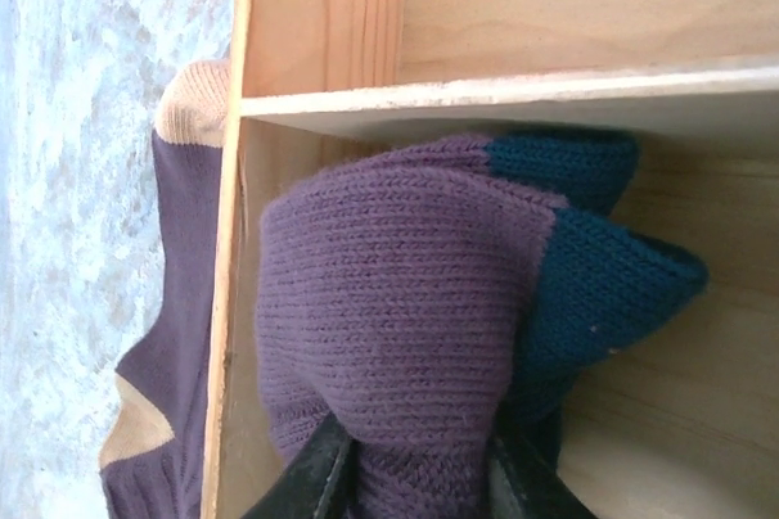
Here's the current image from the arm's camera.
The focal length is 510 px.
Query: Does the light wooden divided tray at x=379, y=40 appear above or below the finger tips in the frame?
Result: above
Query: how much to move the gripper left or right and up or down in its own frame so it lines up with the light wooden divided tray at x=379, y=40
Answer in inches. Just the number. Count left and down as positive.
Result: [+0.4, -2.5]
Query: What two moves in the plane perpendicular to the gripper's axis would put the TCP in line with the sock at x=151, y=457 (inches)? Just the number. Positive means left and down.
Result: [+4.2, +3.8]
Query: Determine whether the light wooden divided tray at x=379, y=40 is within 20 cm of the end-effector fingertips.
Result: yes
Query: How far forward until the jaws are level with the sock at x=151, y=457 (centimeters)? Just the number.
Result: 7.2
